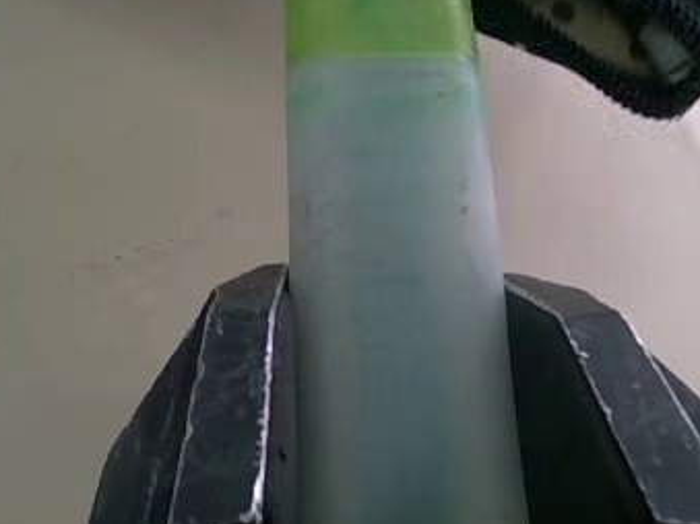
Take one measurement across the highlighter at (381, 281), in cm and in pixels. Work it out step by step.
Real size ≈ 2.3 cm
Opposite edges: (289, 284), (502, 278)
Apparent size = √((502 − 289)² + (284 − 278)²) = 213 px
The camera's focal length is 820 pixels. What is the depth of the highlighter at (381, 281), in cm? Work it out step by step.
Distance from the camera = focal length × real size ÷ apparent size = 820 × 2.3 ÷ 213 = 8.9 cm
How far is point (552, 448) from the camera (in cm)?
7.3
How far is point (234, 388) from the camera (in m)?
0.068
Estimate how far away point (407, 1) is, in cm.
9.5
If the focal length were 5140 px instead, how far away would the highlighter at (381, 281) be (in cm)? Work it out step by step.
Distance from the camera = focal length × real size ÷ apparent size = 5140 × 2.3 ÷ 213 = 55.5 cm
